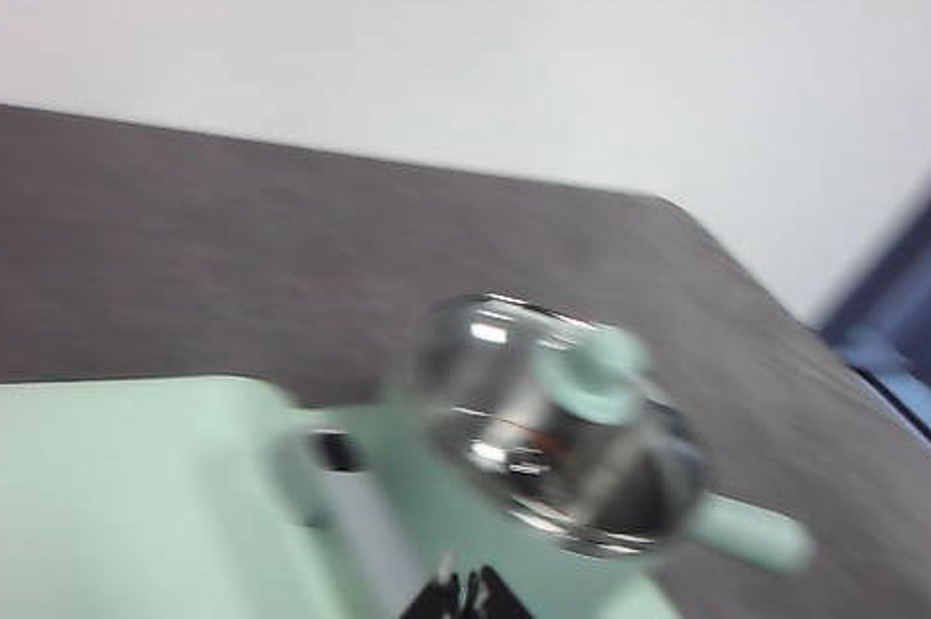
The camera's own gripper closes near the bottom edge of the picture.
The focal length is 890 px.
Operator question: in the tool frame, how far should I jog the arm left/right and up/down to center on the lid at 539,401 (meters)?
0.033 m right and 0.078 m down
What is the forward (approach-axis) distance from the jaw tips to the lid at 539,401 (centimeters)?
roughly 27.1 cm
